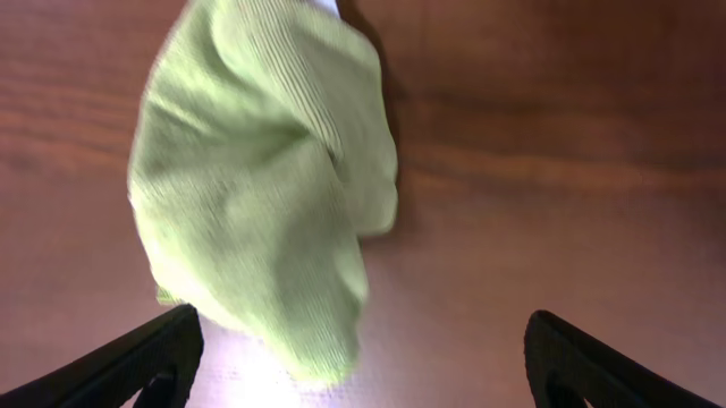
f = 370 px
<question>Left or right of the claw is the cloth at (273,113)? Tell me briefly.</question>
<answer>Left!</answer>
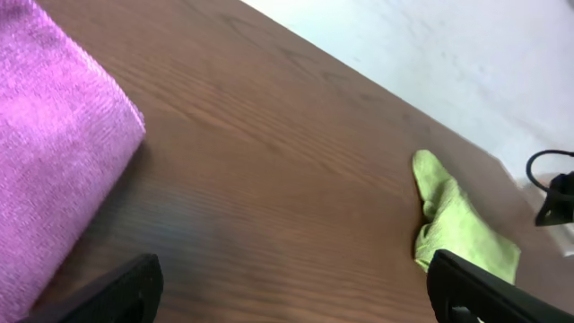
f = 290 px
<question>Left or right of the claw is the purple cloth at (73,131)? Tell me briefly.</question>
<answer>Left!</answer>
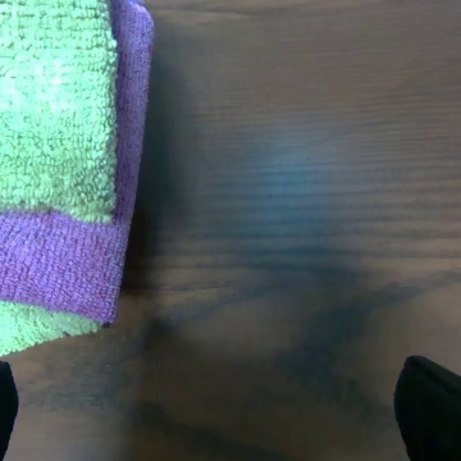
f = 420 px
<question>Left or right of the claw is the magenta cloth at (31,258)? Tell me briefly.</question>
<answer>Left!</answer>
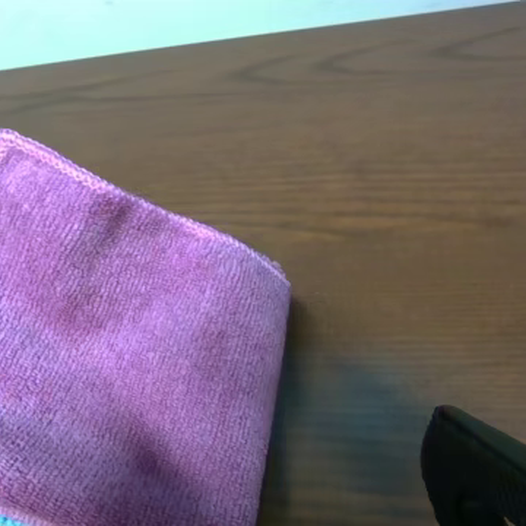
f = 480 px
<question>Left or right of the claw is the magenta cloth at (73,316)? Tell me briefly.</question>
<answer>Left!</answer>
